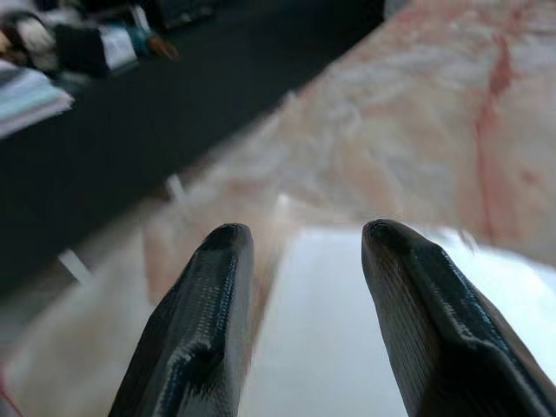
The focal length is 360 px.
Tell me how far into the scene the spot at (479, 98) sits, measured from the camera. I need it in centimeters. 27.5 cm
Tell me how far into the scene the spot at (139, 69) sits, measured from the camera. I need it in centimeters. 78.1 cm
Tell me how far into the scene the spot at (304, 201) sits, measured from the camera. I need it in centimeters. 20.4 cm
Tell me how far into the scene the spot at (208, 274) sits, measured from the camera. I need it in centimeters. 6.9 cm
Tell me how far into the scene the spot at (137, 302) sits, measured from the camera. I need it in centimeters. 15.9 cm
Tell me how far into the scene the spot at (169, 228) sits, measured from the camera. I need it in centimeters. 19.6 cm
